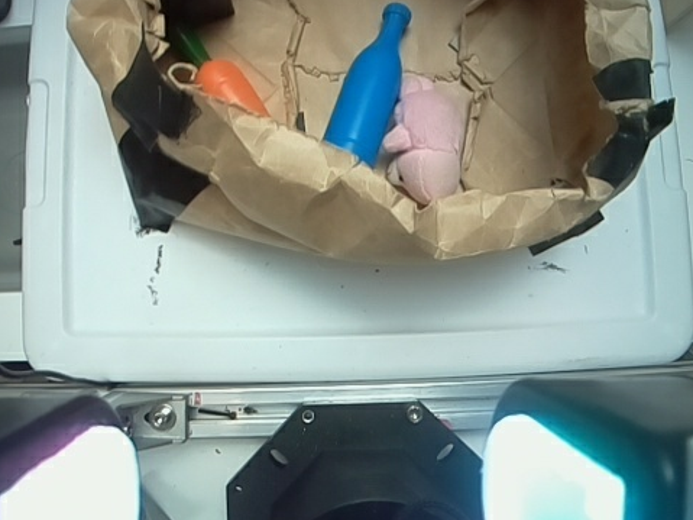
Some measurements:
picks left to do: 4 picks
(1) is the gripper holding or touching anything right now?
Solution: no, nothing
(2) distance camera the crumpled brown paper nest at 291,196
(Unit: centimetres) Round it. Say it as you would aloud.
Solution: Eighteen centimetres.
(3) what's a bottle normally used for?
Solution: holding liquids
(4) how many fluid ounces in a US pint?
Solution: A US pint is 16 US fluid ounces.
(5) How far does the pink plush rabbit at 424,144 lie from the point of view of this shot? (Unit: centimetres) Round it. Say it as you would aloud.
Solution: Twenty-seven centimetres.
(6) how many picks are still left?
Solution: 4 picks
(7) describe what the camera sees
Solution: An open crumpled brown paper bag with black tape sits on a white plastic surface, holding a blue bottle, a pink plush toy and an orange carrot-like toy, with the gripper at the bottom edge.
